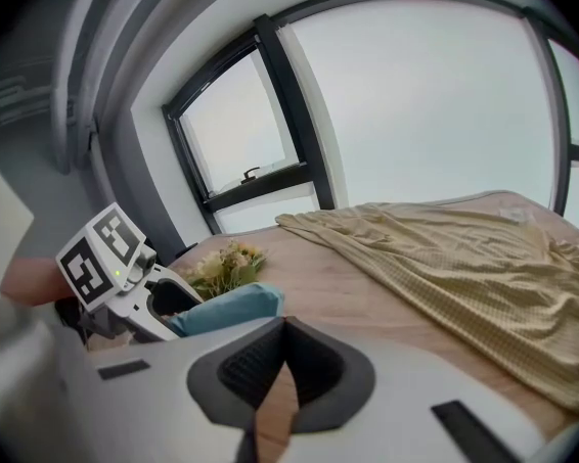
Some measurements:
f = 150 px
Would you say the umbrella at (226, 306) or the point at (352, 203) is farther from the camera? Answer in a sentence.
Between the umbrella at (226, 306) and the point at (352, 203), the greater distance from the camera belongs to the point at (352, 203).
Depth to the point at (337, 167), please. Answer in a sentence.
Looking through the camera, the point at (337, 167) is about 75.9 centimeters away.
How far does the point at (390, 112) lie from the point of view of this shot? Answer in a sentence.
The point at (390, 112) has a depth from the camera of 55.5 centimeters.
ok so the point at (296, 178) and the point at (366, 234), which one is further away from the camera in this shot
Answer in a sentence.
When the point at (296, 178) and the point at (366, 234) are compared by camera distance, the farther is the point at (296, 178).
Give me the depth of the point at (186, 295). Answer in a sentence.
The z-distance from the camera to the point at (186, 295) is 19.7 centimeters.
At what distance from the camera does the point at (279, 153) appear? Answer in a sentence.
The range from the camera to the point at (279, 153) is 84.3 centimeters.
